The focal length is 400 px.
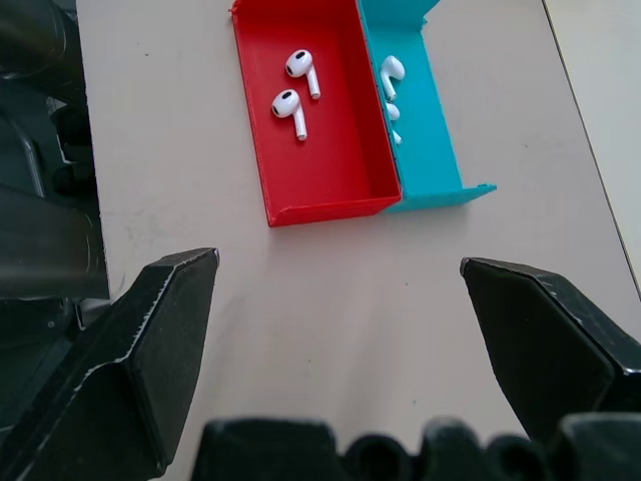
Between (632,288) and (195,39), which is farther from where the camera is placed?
(632,288)

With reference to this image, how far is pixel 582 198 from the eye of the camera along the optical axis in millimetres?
323

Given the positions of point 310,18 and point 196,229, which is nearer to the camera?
point 196,229

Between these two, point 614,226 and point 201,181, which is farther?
point 614,226

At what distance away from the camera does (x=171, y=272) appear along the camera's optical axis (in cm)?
7.6

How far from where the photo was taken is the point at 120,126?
212mm

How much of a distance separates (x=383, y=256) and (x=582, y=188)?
0.21 m

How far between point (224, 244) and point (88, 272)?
0.24 m

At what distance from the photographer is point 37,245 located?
1.075 ft

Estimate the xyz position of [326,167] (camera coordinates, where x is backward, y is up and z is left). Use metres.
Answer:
(-0.242, 0.044, -0.007)

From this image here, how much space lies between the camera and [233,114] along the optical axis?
0.23 metres

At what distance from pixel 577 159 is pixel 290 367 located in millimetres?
301

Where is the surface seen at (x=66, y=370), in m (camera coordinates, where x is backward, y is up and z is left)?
(-0.056, -0.019, 0.036)

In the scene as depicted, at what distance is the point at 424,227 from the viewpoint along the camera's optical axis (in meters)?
0.26

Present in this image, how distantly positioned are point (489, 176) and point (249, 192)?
179mm

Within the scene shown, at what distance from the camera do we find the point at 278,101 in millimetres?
235

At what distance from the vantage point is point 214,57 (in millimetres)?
241
